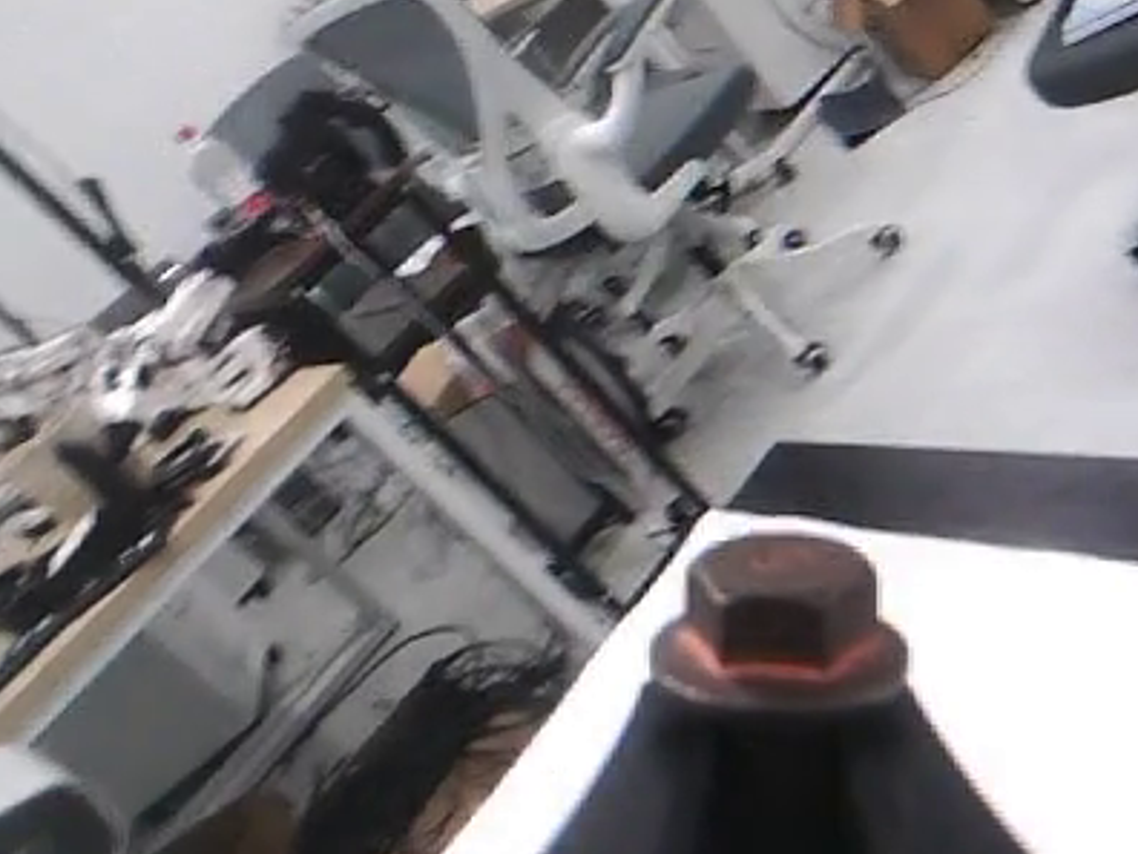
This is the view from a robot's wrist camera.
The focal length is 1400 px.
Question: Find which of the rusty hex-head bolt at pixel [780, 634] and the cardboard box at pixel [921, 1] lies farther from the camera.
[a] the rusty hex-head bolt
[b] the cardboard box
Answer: [b] the cardboard box

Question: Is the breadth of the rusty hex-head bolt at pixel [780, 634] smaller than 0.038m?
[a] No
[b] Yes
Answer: [b] Yes

